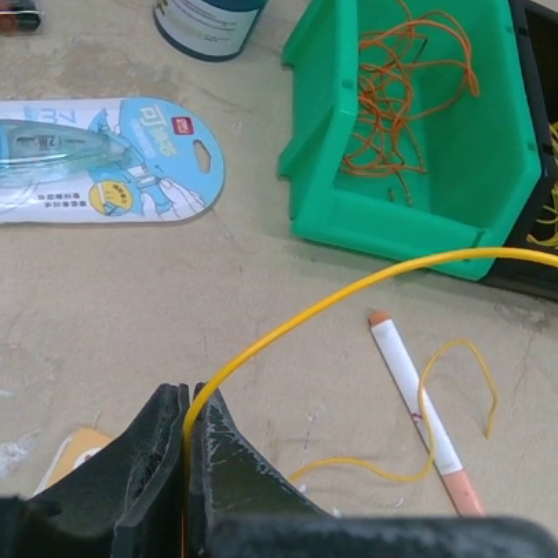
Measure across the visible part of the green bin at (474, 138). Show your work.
True span ≈ 13.0 cm
Edges: (294, 110), (528, 110)
Span in the image = 528 − 294 = 234 px
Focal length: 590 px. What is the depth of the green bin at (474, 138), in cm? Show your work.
Distance = focal length × true span ÷ span in the image = 590 × 13.0 ÷ 234 = 32.8 cm
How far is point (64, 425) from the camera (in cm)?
25.9
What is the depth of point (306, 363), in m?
0.31
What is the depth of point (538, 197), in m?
0.32
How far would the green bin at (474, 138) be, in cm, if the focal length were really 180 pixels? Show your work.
Distance = focal length × true span ÷ span in the image = 180 × 13.0 ÷ 234 = 10.0 cm
